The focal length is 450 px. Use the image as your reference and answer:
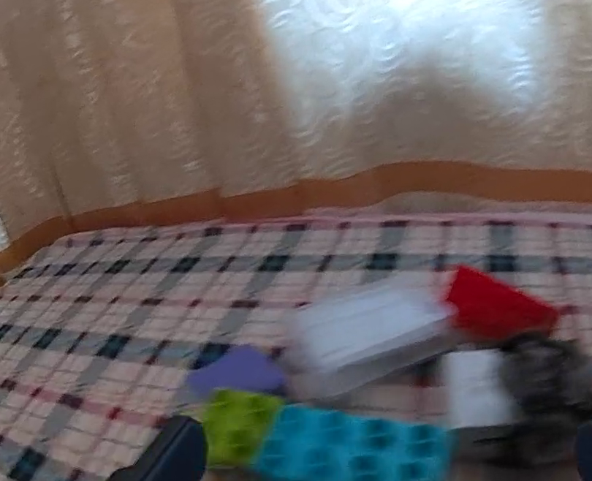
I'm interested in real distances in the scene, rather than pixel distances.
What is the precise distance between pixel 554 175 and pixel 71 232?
540mm

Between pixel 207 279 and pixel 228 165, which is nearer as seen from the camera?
pixel 207 279

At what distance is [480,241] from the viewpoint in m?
0.312

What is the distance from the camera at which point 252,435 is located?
0.148m

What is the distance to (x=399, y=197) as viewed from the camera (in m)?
0.397

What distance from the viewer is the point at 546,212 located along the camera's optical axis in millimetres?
324

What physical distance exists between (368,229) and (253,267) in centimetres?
9.7

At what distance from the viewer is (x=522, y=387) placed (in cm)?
13.0

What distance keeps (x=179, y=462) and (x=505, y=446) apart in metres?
0.119

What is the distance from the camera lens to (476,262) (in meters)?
0.287

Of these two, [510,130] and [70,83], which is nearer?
[510,130]

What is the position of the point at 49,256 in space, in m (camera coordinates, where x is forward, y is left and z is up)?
(0.482, 0.301, -0.011)

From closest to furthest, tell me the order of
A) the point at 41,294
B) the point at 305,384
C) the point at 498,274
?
the point at 305,384
the point at 498,274
the point at 41,294

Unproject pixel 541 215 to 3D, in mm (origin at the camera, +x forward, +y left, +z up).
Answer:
(323, -196, 25)

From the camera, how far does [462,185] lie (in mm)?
373

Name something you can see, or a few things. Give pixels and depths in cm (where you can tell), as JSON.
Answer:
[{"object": "plaid cloth", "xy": [74, 319], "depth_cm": 33.6}, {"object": "red block", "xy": [496, 300], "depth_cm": 20.6}, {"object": "green brick", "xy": [242, 424], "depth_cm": 15.4}, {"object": "curtained window", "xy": [402, 12]}, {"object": "white flat box", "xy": [370, 338], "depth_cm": 21.1}, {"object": "teal brick plate", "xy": [355, 453], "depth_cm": 13.3}]

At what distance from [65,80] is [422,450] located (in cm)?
47.5

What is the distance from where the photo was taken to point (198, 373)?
21.3 cm
